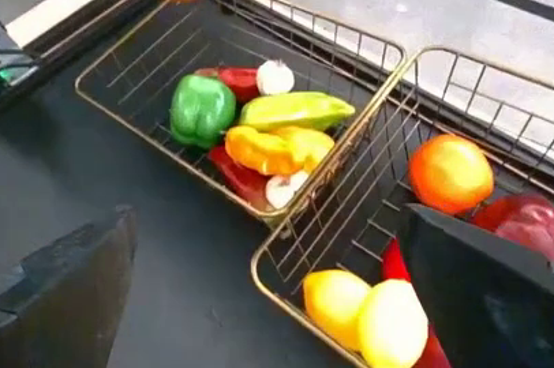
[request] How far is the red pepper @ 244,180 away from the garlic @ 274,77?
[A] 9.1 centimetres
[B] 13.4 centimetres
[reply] [B]
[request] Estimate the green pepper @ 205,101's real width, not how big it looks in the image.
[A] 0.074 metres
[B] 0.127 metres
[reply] [A]
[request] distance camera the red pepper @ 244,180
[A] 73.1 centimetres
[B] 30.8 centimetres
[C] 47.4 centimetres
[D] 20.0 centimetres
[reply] [C]
